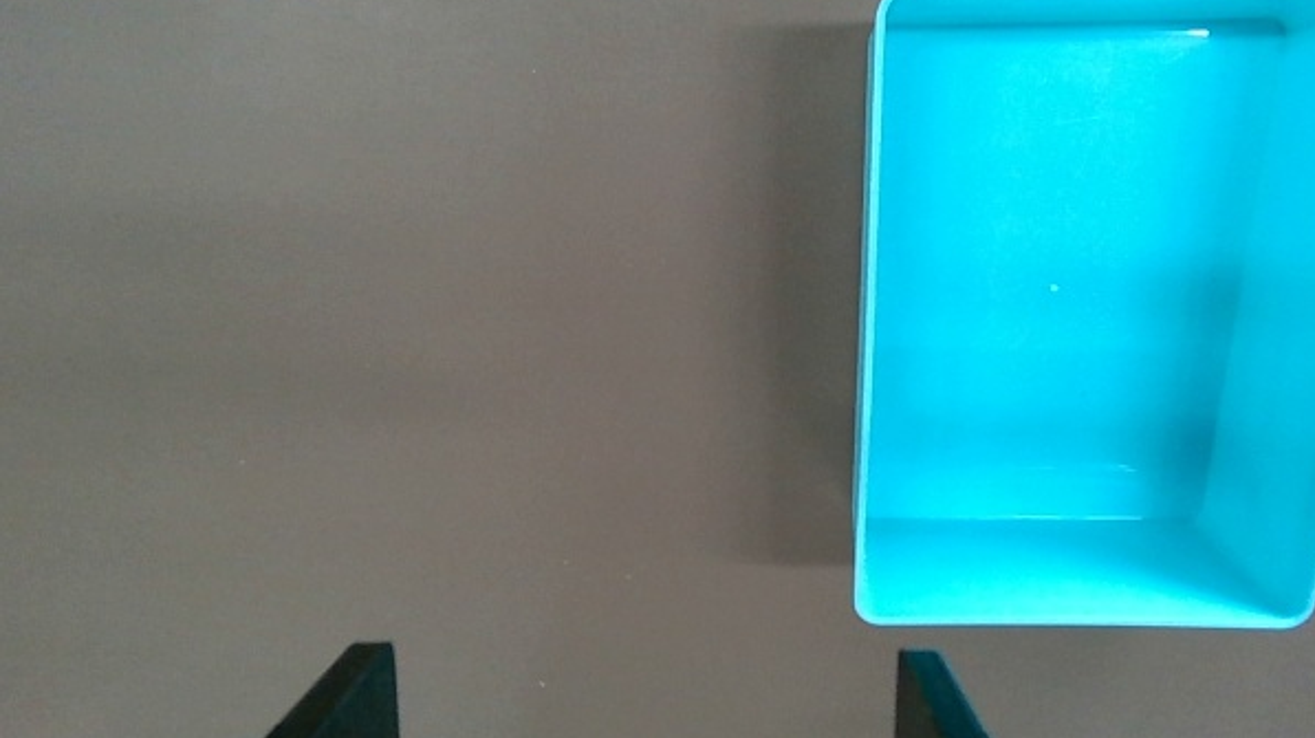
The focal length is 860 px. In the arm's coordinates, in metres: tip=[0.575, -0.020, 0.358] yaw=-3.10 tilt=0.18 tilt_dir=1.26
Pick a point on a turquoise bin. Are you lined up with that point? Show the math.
Turquoise bin: at (1137, 177)
Spot straight below the gripper: (722, 289)
Gap right in the image ≈ 0.233 m
Gap up in the image ≈ 0.065 m
Image right, in the arm's axes = (cos(yaw), sin(yaw)) = (cos(-3.10), sin(-3.10)) = (-0.999, -0.042)
Image up, in the arm's axes = (-sin(yaw), cos(yaw)) = (0.042, -0.999)
Move = gap right × image right + gap up × image up = 0.233 × (-0.999, -0.042) + 0.065 × (0.042, -0.999) = (-0.230, -0.075) m
New position = tip + move = (0.575, -0.020) + (-0.230, -0.075) = (0.345, -0.095) m
Length of the move = √((-0.230)² + (-0.075)²) = 0.242 m
Lined up (within 0.02 m)? 0.242 ≥ 0.02, so no
